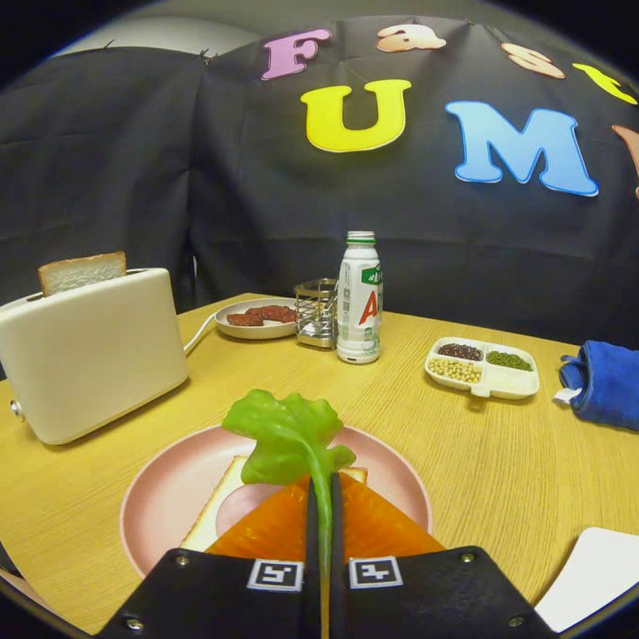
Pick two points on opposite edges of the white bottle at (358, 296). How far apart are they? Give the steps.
True size ≈ 5.8 cm
Opposite edges: (336, 296), (383, 298)
Apparent size = √((383 - 336)² + (298 - 296)²) = 47 px
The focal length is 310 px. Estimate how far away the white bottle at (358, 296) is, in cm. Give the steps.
Distance = focal length · true size / apparent size = 310 · 5.8 / 47 = 38.3 cm
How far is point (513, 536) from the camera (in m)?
0.14
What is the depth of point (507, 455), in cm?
21.8
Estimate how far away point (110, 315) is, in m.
0.23
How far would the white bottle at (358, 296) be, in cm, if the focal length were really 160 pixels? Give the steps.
Distance = focal length · true size / apparent size = 160 · 5.8 / 47 = 19.7 cm
